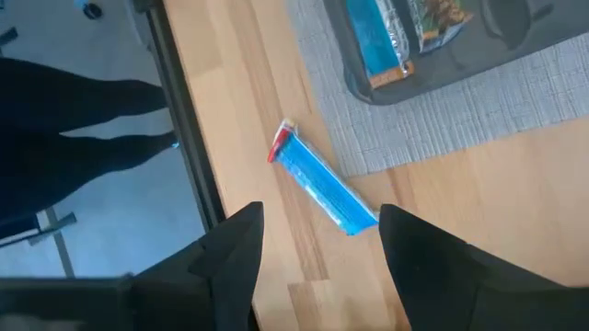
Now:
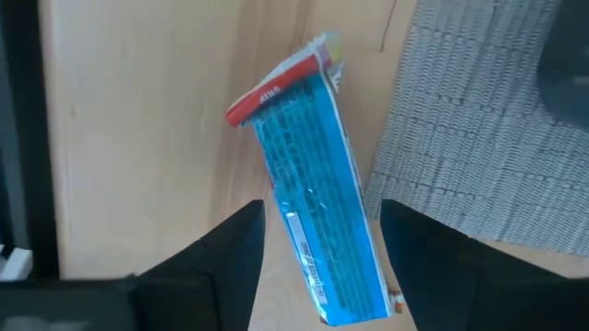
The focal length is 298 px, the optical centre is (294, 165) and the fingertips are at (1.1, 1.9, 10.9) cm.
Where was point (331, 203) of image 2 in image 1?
[318, 176]
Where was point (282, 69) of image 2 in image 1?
[277, 137]
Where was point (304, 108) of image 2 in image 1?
[289, 146]
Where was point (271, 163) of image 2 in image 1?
[289, 169]
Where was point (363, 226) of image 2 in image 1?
[336, 182]
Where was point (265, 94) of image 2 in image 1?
[275, 147]
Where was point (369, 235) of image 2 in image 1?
[343, 185]
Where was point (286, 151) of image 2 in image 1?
[291, 162]
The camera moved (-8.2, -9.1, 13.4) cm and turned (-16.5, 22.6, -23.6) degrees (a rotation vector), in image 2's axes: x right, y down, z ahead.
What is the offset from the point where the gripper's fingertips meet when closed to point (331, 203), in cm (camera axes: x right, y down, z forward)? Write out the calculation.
In image 1: (318, 176)
Lens distortion: small
Corrected for the turn = (318, 176) rotated by (16.5, -22.6, 23.6) degrees = (211, 72)
Parallax in y = 72 - 203 = -131 px
Pixels from centre = 72 - 165 = -93 px
Depth = (focal length · move down - pixels from centre · move ahead) / parallax = (298 · (-9.1) - (-93) · 13.4) / (-131) = (-2711.8 - (-1246.2)) / (-131) = -1465.6 / (-131) = 11.2 cm
Right of the camera = (x - centre x) · depth / focal length = (331 - 294) · 11.2 / 298 = 1.4 cm
Down from the camera = (y - centre y) · depth / focal length = (203 - 165) · 11.2 / 298 = 1.4 cm
Offset = (right, down, depth) - fingertips = (1.4, 1.4, 11.2) - (1.1, 1.9, 10.9) = (0.3, -0.5, 0.3) cm
Would the fingertips close on that exact spot? yes
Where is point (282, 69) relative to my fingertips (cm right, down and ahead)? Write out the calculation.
In image 1: (277, 137)
Lens distortion: small
Corrected for the turn = (277, 137) rotated by (16.5, -22.6, 23.6) degrees = (182, 6)
Parallax in x = 182 - 282 = -100 px
Pixels from centre = 182 - 294 = -112 px
Depth = (focal length · move right - pixels from centre · move ahead) / parallax = (298 · (-8.2) - (-112) · 13.4) / (-100) = (-2443.6 - (-1500.8)) / (-100) = -942.8 / (-100) = 9.4 cm
Right of the camera = (x - centre x) · depth / focal length = (282 - 294) · 9.4 / 298 = -0.4 cm
Down from the camera = (y - centre y) · depth / focal length = (69 - 165) · 9.4 / 298 = -3.0 cm
Offset = (right, down, depth) - fingertips = (-0.4, -3.0, 9.4) - (1.1, 1.9, 10.9) = (-1.5, -4.9, -1.5) cm
Would the fingertips close on that exact spot? no
